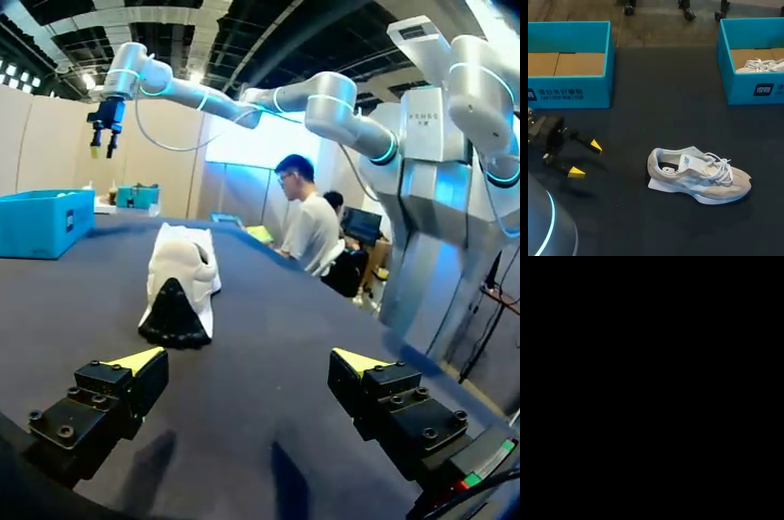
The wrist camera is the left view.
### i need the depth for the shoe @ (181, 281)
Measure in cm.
about 22.7 centimeters

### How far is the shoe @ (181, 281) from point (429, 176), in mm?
about 569 millimeters

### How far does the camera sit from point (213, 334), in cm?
about 28.6 centimeters

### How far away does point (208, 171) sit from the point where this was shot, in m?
about 2.250 meters

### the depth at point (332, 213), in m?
about 1.249 meters

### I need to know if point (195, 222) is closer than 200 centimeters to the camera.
yes

